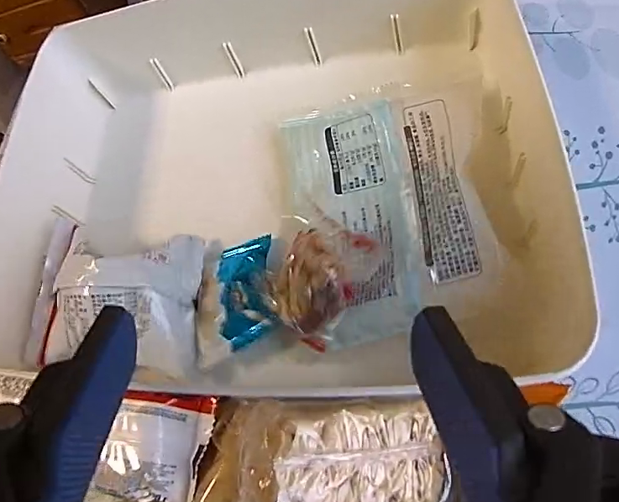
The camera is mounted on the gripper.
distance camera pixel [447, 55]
33.4 cm
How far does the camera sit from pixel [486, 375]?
9.4 cm
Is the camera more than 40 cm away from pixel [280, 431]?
no
